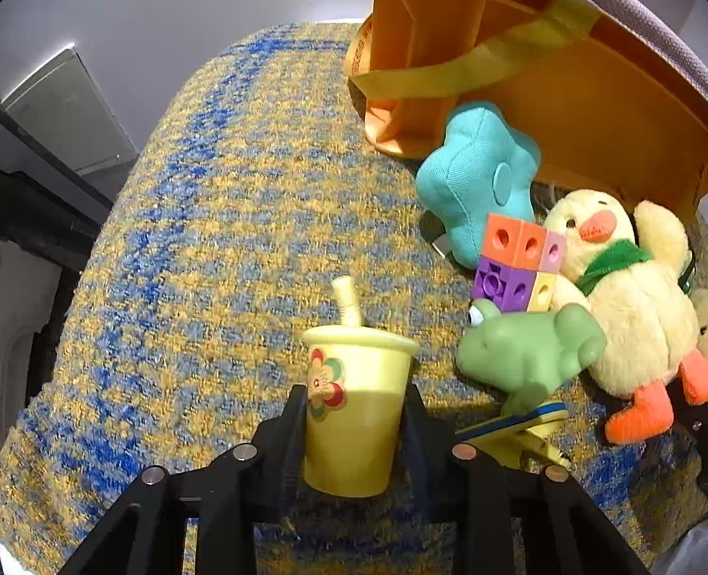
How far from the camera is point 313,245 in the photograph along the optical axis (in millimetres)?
148

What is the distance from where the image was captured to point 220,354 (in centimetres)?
12.6

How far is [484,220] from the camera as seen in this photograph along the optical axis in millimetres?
126

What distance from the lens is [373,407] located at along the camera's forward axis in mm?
96

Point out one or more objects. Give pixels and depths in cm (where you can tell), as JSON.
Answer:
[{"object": "yellow clip", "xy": [517, 437], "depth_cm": 9.9}, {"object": "checked cloth", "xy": [214, 254], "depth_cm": 14.5}, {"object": "yellow toy cup", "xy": [355, 403], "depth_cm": 9.5}, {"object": "green frog", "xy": [526, 351], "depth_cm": 9.6}, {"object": "dark stand", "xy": [15, 182]}, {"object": "teal flower cushion", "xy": [475, 177], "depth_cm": 11.8}]

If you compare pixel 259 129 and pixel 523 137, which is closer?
pixel 523 137

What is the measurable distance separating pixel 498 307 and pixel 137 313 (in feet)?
0.557

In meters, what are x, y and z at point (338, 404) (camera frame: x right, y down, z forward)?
(-0.005, 0.037, 0.095)

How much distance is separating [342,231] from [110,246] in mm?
141

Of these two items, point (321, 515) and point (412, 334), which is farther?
point (412, 334)

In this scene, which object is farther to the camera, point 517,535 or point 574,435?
point 574,435

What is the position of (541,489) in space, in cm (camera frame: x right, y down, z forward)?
(4.9, 5.0, 5.7)

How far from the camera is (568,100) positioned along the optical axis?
11.5cm

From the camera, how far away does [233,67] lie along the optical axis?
0.725 feet

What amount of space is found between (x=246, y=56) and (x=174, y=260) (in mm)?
229

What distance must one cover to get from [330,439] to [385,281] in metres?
0.075

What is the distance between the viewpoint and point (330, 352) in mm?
101

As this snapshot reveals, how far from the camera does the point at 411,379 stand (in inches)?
4.97
